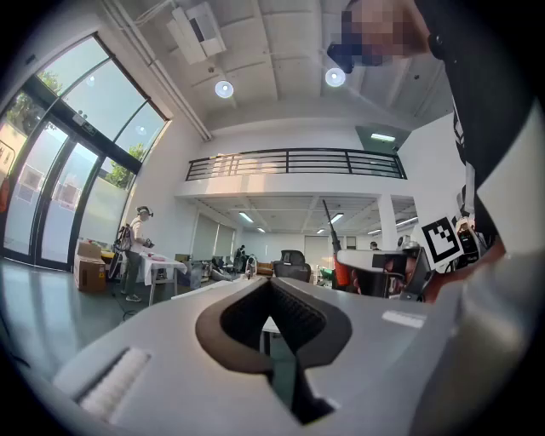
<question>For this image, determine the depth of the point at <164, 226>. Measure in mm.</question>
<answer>3063 millimetres</answer>
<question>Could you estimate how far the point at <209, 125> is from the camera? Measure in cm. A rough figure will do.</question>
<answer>399 centimetres</answer>
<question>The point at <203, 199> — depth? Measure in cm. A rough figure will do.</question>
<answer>419 centimetres</answer>
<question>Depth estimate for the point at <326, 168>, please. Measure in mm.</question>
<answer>2978 millimetres</answer>
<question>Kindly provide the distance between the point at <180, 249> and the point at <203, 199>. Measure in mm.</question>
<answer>1842 millimetres</answer>
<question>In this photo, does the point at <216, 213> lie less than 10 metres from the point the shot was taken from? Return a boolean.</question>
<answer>true</answer>
